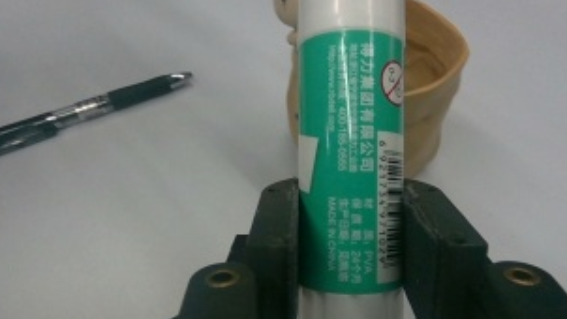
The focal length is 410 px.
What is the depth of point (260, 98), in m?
0.267
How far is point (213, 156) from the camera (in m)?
0.239
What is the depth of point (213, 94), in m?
0.269
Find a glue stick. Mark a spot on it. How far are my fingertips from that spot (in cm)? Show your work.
Where the fingertips would meet: at (344, 212), depth ≈ 11.2 cm
Glue stick: at (350, 25), depth ≈ 7.8 cm
Forward = object depth - fingertip depth = 7.8 - 11.2 = -3.4 cm
Right of the fingertips ≈ -0.2 cm
Down from the fingertips ≈ -3.8 cm
Distance = sqrt(forward^2 + right^2 + down^2) = sqrt((-3.4)^2 + (-0.2)^2 + (-3.8)^2) = 5.1 cm
